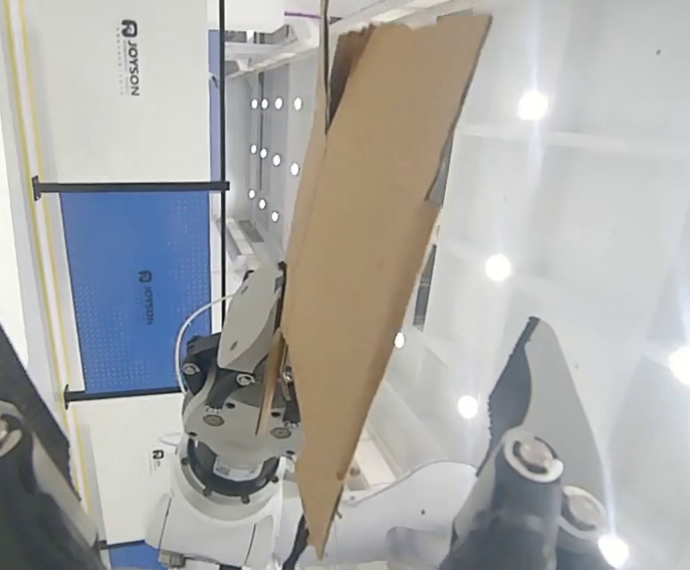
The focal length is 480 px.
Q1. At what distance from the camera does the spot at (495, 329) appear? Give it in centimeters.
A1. Approx. 541.0 cm

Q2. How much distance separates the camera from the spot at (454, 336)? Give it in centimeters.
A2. Approx. 585.1 cm

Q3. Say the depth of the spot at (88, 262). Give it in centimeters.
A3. Approx. 289.2 cm

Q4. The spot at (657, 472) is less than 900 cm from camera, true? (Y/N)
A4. Y

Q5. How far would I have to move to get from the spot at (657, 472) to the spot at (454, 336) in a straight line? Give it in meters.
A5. Approx. 2.313 m

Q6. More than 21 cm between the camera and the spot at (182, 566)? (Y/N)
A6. Y

